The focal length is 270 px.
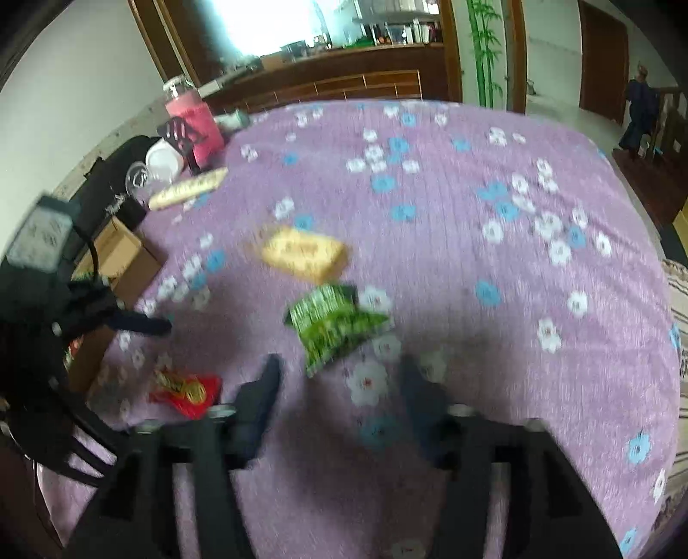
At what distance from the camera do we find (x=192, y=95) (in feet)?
1.039

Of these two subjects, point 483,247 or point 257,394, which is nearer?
point 257,394

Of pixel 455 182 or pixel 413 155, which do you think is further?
pixel 413 155

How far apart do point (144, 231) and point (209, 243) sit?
0.190 meters

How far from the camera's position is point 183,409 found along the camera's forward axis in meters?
0.136

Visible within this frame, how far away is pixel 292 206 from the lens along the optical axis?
0.245 metres

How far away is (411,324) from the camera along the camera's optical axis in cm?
15.1

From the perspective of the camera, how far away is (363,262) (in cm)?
18.5

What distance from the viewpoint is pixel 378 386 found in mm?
135

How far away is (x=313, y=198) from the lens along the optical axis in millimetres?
244

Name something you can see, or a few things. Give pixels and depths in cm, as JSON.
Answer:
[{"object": "white cup", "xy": [162, 160], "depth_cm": 36.7}, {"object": "pink jar", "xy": [190, 118], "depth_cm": 33.0}, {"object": "long cream snack bar", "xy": [188, 193], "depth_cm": 31.7}]

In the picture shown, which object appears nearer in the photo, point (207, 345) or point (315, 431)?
point (315, 431)

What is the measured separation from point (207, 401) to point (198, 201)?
11.03 inches

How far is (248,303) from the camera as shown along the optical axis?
18.8 cm

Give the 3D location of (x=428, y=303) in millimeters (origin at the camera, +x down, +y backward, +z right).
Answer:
(8, -156, 53)

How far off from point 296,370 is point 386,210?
144 millimetres

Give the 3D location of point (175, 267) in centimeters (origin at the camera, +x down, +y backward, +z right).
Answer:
(-2.4, -23.7, -17.3)

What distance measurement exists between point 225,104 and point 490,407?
1.460 metres
